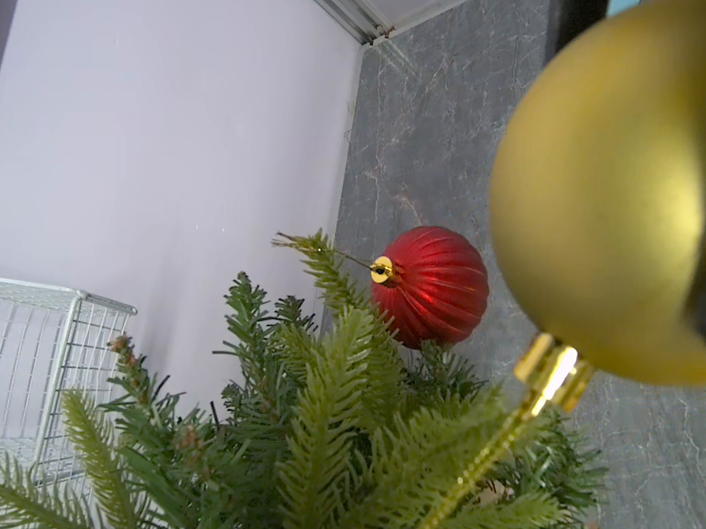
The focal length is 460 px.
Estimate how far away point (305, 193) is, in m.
0.619
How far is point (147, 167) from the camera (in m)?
0.469
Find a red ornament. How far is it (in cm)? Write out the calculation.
Position in the image: (428, 274)
Edge pixels: (423, 227), (436, 340)
Size in pixels = √((436 - 423)² + (340 - 227)²) = 114 px
Real size ≈ 5.0 cm
Depth = focal length · real size / size in pixels = 460 · 5.0 / 114 = 20.2 cm
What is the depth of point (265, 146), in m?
0.571
